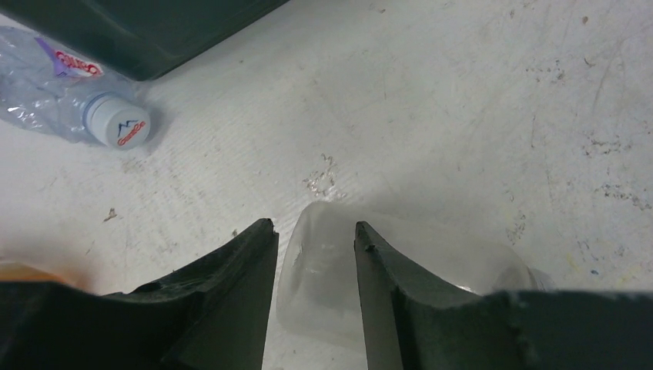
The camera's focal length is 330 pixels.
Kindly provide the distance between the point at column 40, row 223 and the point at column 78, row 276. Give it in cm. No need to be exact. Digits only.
5
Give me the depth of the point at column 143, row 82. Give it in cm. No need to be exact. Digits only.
24
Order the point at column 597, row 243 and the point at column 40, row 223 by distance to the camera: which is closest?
point at column 597, row 243
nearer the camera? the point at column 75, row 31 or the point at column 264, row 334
point at column 264, row 334
